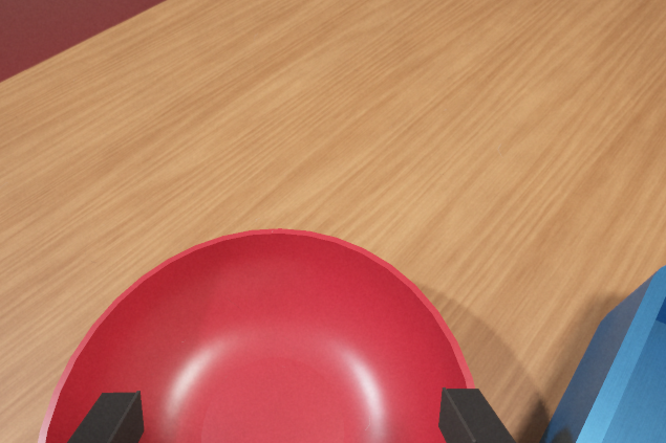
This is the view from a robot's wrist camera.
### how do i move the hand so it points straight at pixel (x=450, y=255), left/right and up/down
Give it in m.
right 0.092m and up 0.010m

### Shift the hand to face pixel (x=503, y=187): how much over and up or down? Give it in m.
right 0.137m and up 0.044m

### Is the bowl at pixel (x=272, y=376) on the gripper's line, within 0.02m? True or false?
false

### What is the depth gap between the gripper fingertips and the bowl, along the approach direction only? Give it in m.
0.072m

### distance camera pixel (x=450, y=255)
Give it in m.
0.244m

